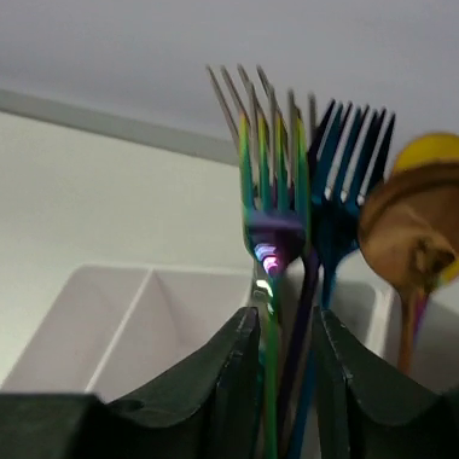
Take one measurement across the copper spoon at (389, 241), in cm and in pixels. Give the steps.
Physical size ≈ 3.0 cm
Opposite edges: (358, 225), (442, 270)
Size in the image = √((442 − 358)² + (270 − 225)²) = 95 px
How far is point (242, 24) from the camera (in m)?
0.301
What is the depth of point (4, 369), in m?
0.282
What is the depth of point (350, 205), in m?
0.158
